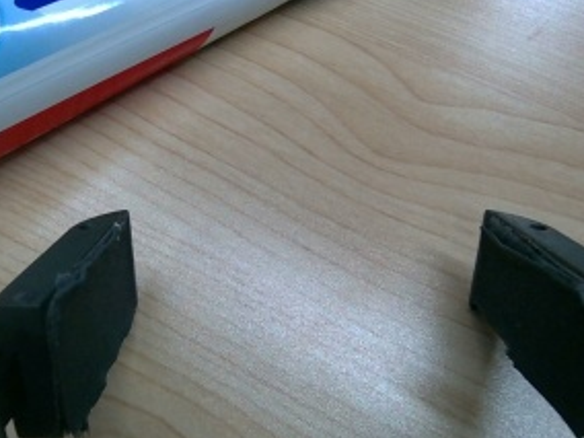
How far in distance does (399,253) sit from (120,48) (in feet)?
0.292

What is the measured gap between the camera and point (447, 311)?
0.105 metres

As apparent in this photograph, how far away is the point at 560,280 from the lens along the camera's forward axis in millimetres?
67

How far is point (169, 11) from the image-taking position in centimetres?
11.9

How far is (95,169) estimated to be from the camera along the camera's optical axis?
119 millimetres

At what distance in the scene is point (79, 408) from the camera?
0.065m

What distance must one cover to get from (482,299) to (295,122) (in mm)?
67

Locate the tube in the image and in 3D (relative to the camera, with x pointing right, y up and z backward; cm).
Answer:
[25,56], at (-6.3, 3.9, -10.1)

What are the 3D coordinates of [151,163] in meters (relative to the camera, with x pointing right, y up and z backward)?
(-0.039, 0.015, -0.120)

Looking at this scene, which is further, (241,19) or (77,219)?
(241,19)

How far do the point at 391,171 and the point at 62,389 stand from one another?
0.093 m

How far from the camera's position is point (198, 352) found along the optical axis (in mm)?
98

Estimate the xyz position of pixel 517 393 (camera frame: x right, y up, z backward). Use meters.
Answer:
(0.047, -0.037, -0.098)

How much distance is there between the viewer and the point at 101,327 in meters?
0.074

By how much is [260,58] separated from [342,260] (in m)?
0.072

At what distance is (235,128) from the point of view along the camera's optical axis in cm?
12.7

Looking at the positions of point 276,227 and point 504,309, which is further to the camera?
point 276,227

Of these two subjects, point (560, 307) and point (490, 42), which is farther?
point (490, 42)
